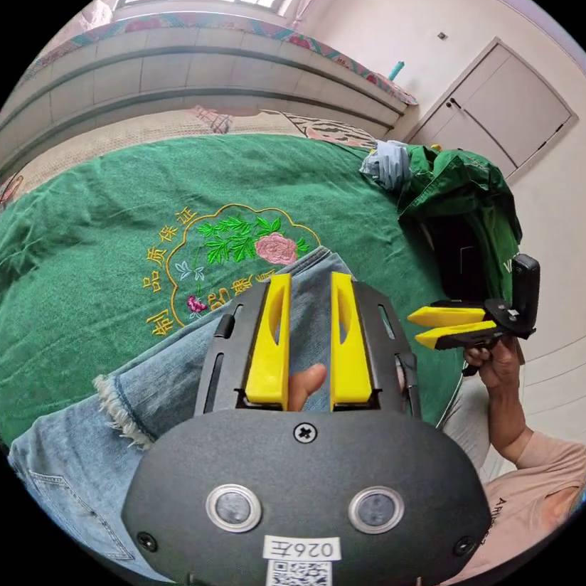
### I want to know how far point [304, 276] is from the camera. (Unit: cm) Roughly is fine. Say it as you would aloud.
thirty-four centimetres

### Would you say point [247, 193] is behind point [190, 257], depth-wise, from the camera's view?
yes

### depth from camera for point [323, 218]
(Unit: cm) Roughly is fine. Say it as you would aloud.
fifty centimetres

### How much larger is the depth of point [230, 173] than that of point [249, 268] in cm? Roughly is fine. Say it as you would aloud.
seven centimetres

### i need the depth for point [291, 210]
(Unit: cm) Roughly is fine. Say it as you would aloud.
forty-eight centimetres

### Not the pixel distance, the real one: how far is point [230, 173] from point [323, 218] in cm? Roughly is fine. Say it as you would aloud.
twenty-seven centimetres

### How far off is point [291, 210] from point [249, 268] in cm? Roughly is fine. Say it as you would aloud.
twenty centimetres

